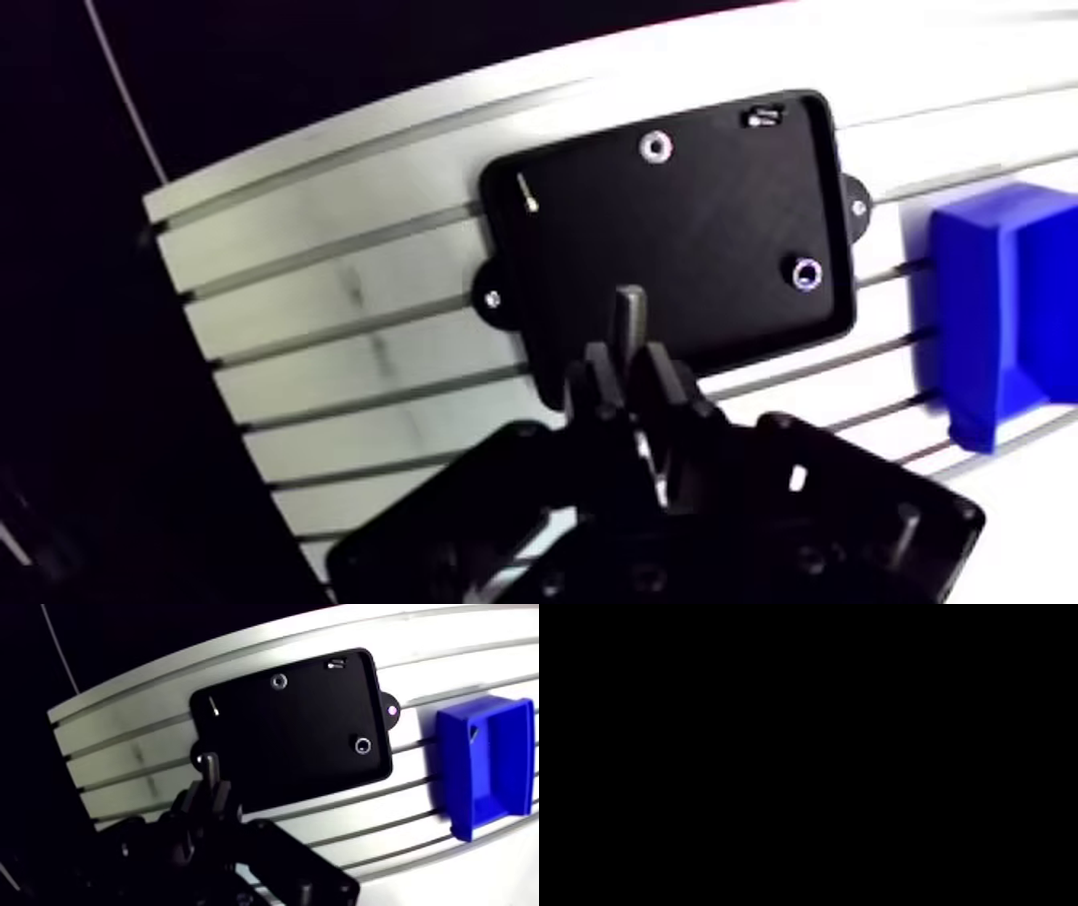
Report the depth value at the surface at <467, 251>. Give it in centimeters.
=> 34.7 cm
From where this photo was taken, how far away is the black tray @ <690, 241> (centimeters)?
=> 33.5 cm
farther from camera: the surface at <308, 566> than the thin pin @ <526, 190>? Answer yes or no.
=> Yes
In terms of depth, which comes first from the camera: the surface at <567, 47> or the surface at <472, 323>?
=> The surface at <567, 47>
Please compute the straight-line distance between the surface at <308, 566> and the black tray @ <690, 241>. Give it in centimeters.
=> 38.4 cm
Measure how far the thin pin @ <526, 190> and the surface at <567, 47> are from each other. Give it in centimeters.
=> 8.1 cm
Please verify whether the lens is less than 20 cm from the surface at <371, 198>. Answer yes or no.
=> No
